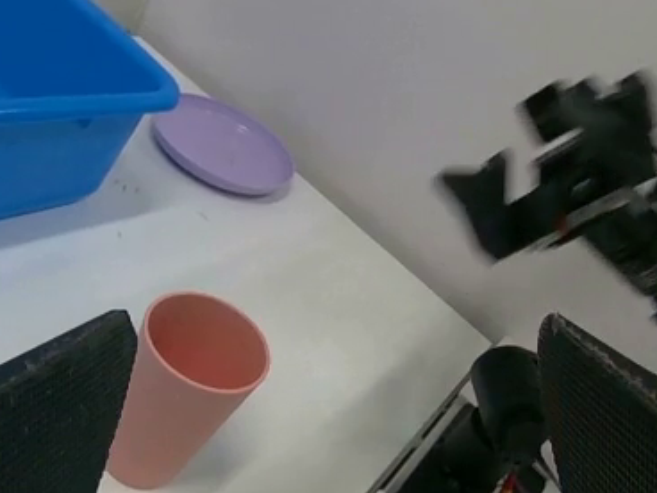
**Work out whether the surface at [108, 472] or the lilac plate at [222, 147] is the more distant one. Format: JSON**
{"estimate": "lilac plate at [222, 147]"}

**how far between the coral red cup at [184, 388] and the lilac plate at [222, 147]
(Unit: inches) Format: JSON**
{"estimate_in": 21.9}

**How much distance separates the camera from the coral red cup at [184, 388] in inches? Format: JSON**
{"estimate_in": 16.7}

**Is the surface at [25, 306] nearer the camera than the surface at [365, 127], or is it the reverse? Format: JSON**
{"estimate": "surface at [25, 306]"}

